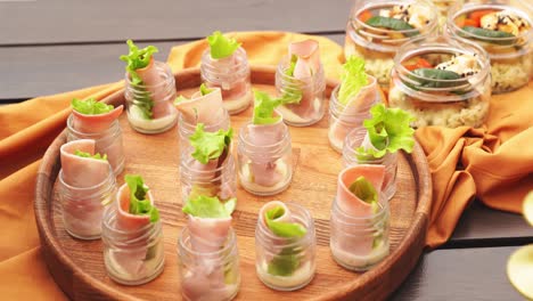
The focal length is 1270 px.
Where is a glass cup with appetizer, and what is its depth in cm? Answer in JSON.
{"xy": [264, 149], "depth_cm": 102.6}
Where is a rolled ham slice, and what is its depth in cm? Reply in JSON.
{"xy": [131, 226], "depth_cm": 92.8}
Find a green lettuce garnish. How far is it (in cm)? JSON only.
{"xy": [387, 132], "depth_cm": 100.4}
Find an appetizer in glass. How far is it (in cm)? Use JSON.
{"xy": [133, 235], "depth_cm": 93.1}
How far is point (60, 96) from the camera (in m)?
1.17
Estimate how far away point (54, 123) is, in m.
1.12
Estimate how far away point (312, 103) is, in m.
1.11
